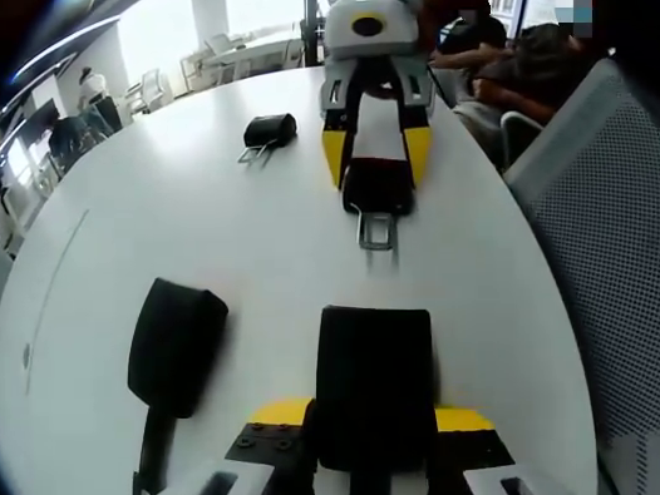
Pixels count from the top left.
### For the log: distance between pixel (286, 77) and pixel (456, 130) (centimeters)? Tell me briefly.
39.5 centimeters

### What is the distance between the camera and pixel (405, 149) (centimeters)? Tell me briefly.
Its depth is about 20.0 centimeters.

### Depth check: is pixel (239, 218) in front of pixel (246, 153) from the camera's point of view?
Yes.

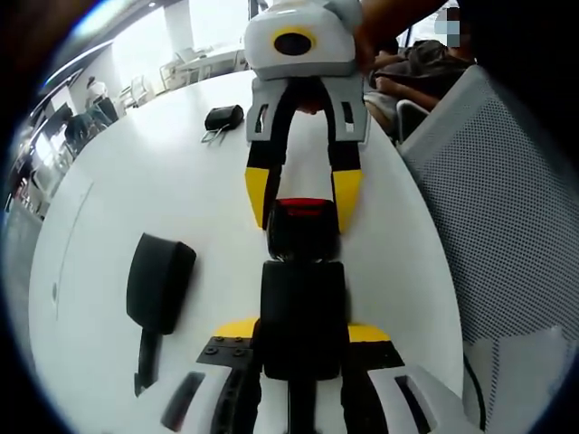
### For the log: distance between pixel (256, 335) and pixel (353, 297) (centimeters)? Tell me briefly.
7.6 centimeters

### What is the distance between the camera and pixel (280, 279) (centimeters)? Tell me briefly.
Its depth is about 10.3 centimeters.

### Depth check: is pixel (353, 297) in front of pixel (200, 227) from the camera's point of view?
Yes.

